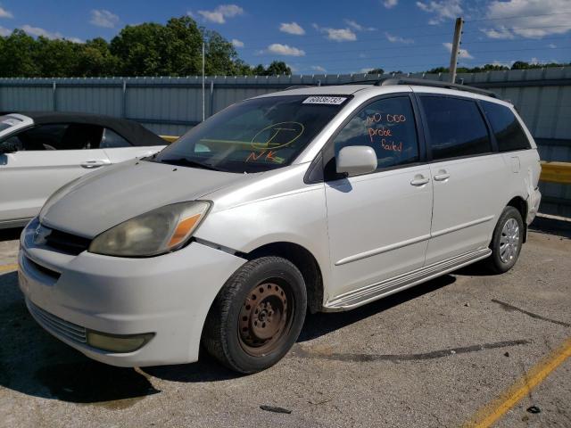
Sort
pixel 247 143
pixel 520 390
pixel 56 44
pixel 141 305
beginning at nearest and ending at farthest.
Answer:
pixel 141 305 → pixel 520 390 → pixel 247 143 → pixel 56 44

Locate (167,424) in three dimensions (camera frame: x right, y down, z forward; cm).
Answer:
(-58, 103, 242)

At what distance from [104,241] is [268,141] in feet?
4.25

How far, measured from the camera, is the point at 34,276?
268 centimetres

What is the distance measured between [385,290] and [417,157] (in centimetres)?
105

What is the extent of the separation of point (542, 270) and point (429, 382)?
3.17 m

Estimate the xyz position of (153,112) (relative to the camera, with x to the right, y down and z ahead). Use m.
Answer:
(-4.83, -3.69, 18.08)

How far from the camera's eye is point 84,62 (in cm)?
7000

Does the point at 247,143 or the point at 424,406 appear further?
the point at 247,143

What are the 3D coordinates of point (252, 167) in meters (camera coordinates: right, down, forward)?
(-0.21, -0.29, 3.09)

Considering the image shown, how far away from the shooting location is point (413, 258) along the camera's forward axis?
3.77 m

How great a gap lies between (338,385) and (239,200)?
1209 mm

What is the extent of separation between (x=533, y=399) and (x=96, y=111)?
20.0 m

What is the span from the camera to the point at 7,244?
549cm

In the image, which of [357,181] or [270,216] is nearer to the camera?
[270,216]

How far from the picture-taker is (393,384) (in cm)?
289

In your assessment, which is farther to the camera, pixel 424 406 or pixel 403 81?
pixel 403 81

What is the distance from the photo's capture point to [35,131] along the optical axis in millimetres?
5645

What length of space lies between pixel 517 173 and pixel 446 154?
125 cm

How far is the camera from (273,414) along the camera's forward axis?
254 centimetres

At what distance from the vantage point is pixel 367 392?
2.79m

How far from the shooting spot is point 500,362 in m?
3.22

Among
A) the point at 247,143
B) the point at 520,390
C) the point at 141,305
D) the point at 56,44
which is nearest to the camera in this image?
the point at 141,305
